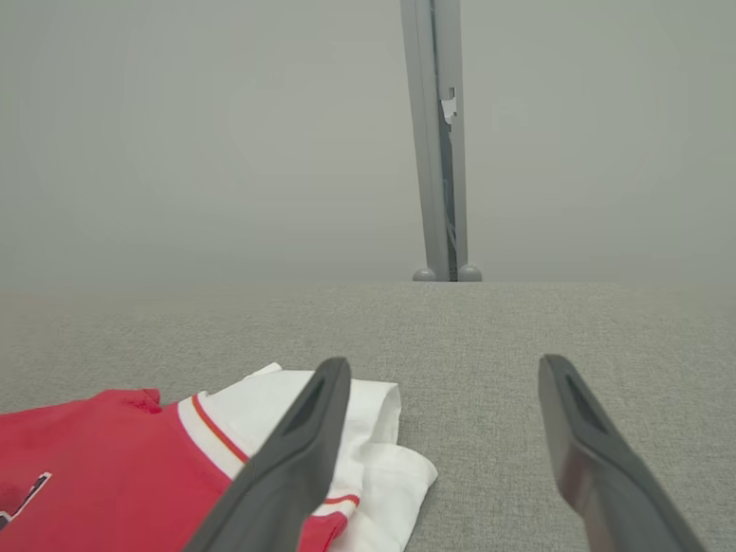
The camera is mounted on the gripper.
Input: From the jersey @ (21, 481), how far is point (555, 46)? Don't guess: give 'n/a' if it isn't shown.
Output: ~657 millimeters.
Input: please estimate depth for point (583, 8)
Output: ~561 millimeters.
